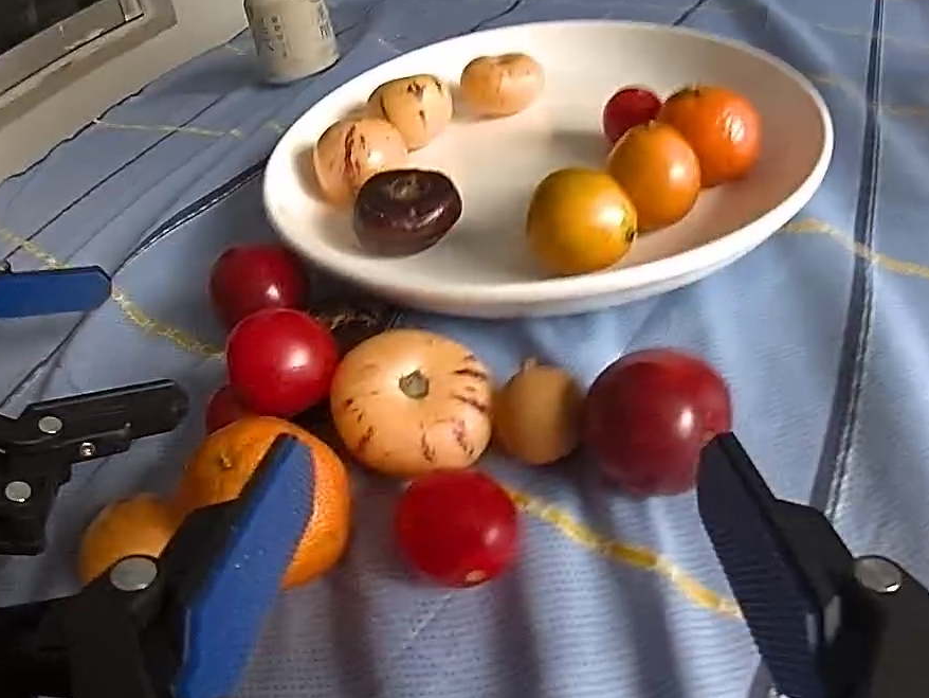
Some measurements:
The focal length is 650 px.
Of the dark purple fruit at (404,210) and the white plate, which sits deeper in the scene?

white plate

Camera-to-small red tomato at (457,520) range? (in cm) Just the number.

14.5

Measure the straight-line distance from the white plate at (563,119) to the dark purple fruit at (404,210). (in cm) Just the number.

12.8

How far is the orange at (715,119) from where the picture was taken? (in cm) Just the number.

24.6

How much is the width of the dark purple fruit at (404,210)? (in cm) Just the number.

4.3

